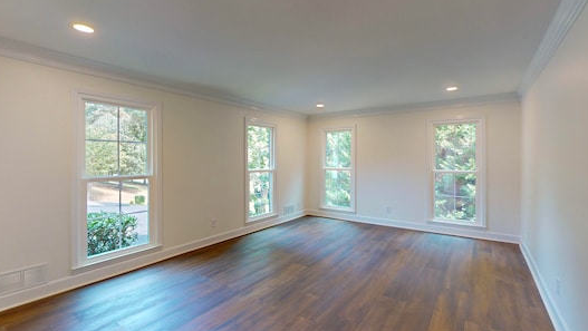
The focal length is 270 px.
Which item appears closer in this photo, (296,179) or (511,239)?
(511,239)

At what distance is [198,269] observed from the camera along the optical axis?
11.0ft

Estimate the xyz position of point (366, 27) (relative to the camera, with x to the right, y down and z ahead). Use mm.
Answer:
(574, -1082, 2030)

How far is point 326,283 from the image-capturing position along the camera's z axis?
2.95 m

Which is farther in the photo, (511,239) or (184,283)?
(511,239)

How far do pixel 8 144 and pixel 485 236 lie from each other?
620cm

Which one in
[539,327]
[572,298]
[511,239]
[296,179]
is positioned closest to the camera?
[572,298]

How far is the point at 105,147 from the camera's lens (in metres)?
3.19

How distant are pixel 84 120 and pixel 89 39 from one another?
96cm

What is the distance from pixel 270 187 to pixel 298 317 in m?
3.35

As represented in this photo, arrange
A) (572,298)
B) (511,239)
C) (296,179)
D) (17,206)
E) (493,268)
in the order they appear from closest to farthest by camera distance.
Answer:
(572,298) → (17,206) → (493,268) → (511,239) → (296,179)

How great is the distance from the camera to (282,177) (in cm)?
574

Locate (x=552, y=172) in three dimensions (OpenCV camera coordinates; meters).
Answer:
(2.21, 0.06, 2.15)

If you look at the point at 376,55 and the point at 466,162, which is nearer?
the point at 376,55

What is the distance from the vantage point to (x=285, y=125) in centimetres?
574

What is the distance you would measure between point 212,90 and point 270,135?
1672mm

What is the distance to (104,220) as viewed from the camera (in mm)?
3242

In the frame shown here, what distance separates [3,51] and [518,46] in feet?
15.1

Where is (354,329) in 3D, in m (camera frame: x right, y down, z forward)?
(0.49, 1.31, 2.15)

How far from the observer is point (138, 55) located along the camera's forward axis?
273cm

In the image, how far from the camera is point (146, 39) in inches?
93.3

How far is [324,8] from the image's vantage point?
5.87 ft

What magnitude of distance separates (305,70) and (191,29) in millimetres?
1349
